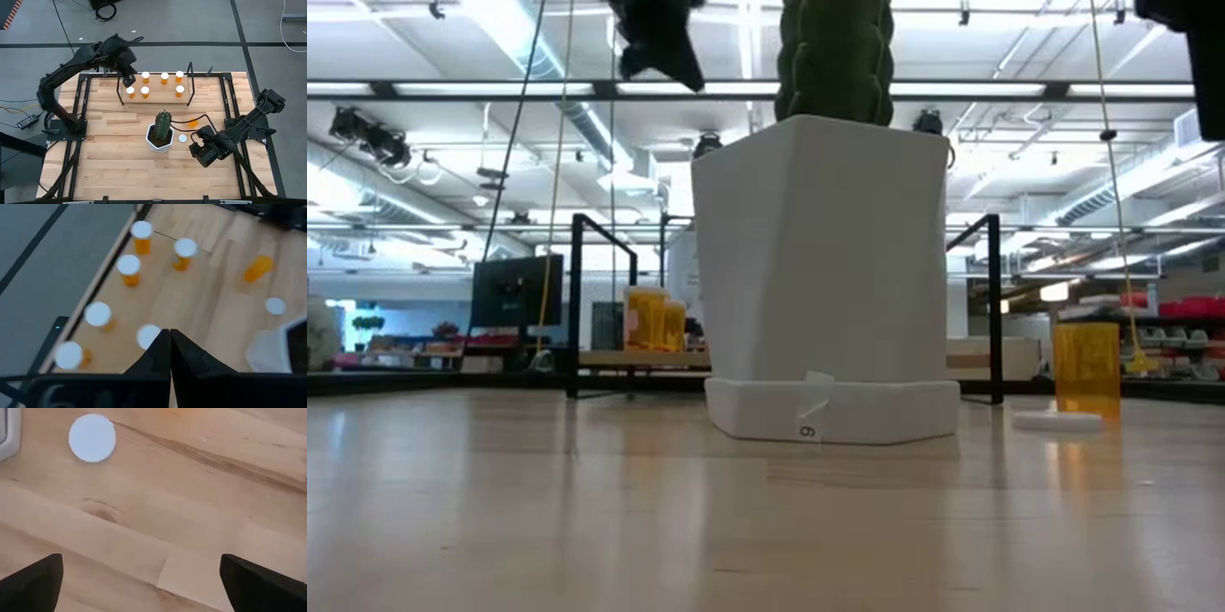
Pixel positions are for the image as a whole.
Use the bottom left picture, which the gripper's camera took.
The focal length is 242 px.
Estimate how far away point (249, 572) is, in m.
0.09
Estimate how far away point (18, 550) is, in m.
0.25
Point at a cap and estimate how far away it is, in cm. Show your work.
Location: (92, 437)
Edges: (92, 413), (92, 462)
Size in the image = 462 - 413 = 49 px
Real size: about 4.6 cm
Depth = focal length * real size / size in the image = 242 * 4.6 / 49 = 22.7 cm
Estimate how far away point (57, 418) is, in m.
0.23
